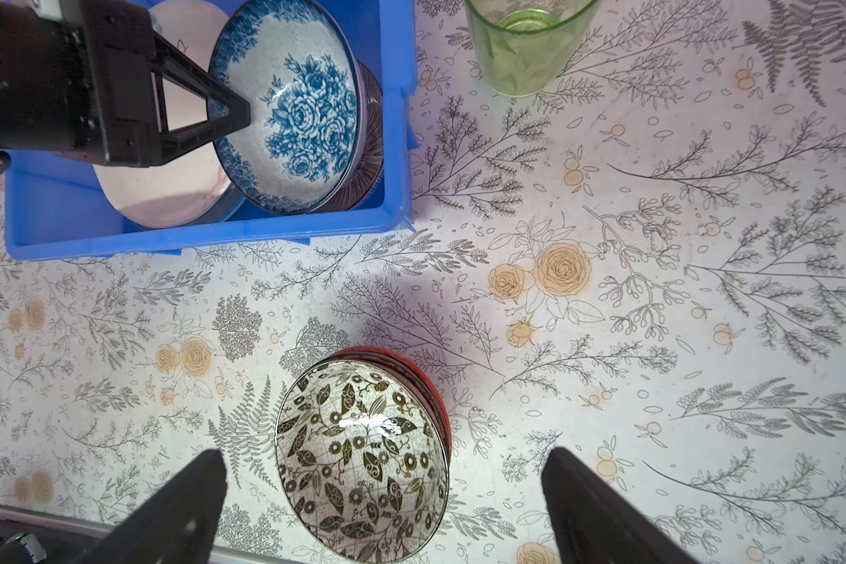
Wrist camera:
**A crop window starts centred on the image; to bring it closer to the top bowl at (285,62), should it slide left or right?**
left

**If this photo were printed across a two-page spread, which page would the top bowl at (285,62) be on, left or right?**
left

